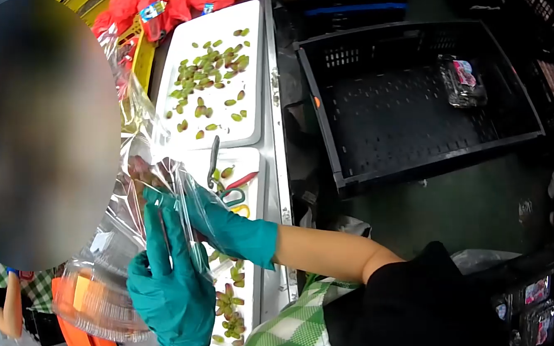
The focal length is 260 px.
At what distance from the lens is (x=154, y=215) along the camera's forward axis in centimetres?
21.7

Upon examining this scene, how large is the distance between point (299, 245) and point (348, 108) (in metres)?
0.60

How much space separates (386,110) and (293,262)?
635 mm

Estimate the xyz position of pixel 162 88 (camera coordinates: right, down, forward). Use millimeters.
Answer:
(-332, -250, 660)

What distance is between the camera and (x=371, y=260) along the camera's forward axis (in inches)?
11.56

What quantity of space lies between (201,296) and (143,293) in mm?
55

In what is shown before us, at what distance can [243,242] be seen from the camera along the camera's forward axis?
0.27 metres

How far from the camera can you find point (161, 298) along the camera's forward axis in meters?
0.18

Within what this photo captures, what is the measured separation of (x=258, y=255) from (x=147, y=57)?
80.3 centimetres

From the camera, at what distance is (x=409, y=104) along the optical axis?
724 mm

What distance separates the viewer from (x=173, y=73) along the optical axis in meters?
0.69

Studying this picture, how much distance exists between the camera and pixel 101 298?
0.41 metres

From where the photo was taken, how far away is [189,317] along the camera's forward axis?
19.0cm

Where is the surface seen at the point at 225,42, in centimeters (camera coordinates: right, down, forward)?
(-15.8, -39.3, 67.9)

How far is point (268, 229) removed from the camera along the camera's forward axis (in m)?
0.27

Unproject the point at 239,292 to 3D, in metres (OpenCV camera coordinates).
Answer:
(-0.083, 0.252, 0.497)

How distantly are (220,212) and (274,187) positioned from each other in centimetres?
28.9
